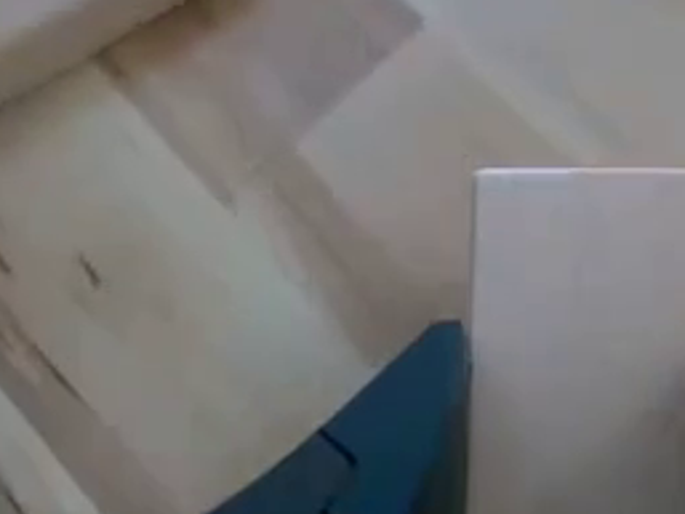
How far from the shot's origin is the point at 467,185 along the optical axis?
13.3cm

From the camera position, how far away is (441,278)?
0.132 m

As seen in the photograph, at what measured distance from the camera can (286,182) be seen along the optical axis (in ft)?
0.461

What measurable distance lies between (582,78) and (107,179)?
78 mm

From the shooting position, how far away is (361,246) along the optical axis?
0.136 meters

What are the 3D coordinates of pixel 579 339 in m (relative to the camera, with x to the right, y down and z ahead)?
(0.029, 0.010, 0.102)

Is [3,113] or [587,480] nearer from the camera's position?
[587,480]

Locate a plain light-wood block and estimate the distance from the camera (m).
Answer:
(595, 368), 0.101 m

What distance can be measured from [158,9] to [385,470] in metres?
0.103

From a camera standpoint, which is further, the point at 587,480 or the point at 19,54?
the point at 19,54

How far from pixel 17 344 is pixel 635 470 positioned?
98mm

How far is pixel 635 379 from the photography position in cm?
9.9

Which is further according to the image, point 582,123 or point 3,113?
point 3,113

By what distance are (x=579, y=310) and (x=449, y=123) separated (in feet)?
0.147

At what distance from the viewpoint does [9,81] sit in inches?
5.91

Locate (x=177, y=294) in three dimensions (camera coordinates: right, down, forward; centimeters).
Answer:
(-2.5, 0.6, 14.2)

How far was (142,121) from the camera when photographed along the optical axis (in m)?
0.148

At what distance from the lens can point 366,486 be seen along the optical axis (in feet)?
0.223
